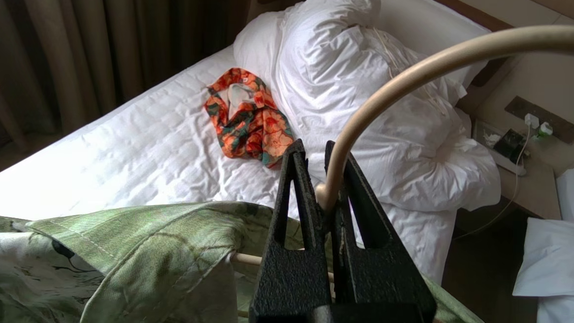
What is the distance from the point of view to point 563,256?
1.163m

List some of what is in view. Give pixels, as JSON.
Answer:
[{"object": "big white pillows", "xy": [371, 98]}]

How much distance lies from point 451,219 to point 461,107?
0.794 metres

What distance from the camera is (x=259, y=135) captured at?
3.391 feet

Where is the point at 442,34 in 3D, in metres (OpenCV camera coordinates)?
(0.633, -0.518, 1.268)

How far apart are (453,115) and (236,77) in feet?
2.789

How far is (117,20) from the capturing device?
5.124 ft

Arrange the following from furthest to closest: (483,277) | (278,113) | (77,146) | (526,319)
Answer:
1. (483,277)
2. (526,319)
3. (278,113)
4. (77,146)

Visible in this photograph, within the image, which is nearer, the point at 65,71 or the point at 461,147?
the point at 461,147

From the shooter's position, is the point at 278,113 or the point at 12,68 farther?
the point at 12,68

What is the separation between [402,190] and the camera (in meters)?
1.028

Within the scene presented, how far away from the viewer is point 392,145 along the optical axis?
992 millimetres

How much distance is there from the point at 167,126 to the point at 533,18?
152.1cm

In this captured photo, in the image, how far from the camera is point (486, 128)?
164.5 cm

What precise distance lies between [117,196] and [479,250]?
200.5cm

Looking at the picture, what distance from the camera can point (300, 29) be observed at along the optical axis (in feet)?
3.495

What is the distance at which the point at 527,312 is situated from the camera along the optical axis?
58.97 inches

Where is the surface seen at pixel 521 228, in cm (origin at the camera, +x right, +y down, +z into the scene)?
(111.9, 32.1, 147.4)
